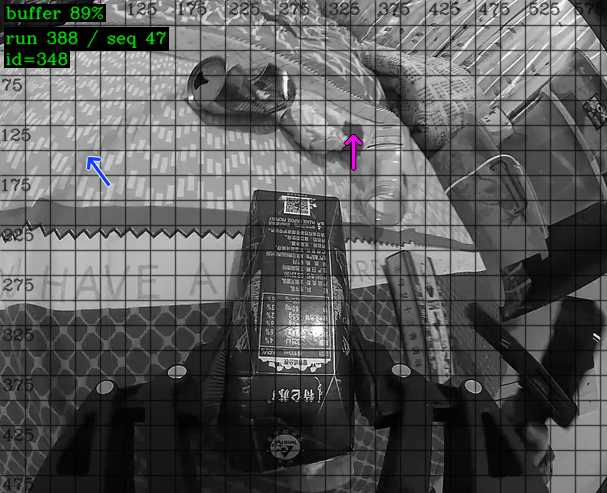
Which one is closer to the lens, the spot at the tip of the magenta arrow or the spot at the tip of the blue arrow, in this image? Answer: the spot at the tip of the blue arrow
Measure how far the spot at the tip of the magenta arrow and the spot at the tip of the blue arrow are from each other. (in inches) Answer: 9.8 inches
